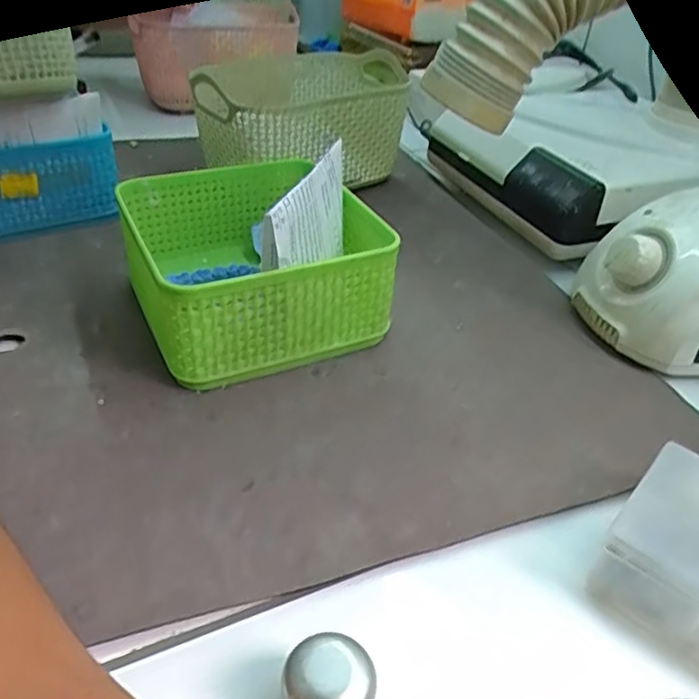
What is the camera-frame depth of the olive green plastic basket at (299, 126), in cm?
52.2
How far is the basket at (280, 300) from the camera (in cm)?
36.9
